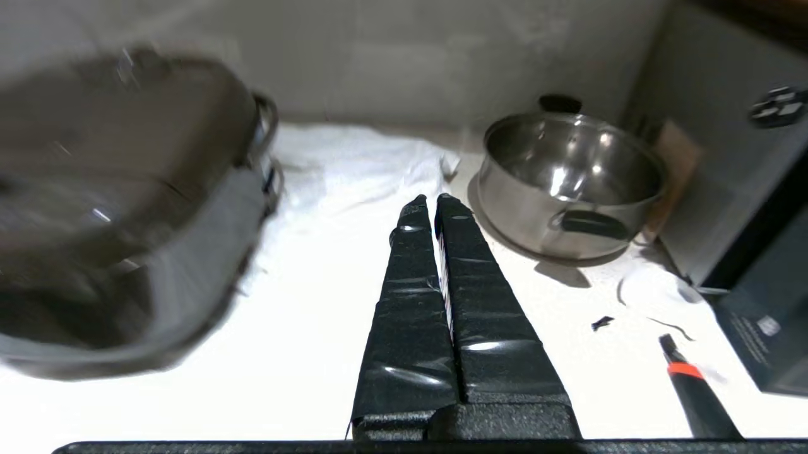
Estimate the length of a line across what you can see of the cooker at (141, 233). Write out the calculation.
Real size ≈ 35.6 cm
Edges: (141, 46), (141, 370)
Size in the image = 370 - 46 = 324 px
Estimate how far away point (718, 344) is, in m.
0.441
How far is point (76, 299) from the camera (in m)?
0.308
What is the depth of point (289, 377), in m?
0.394
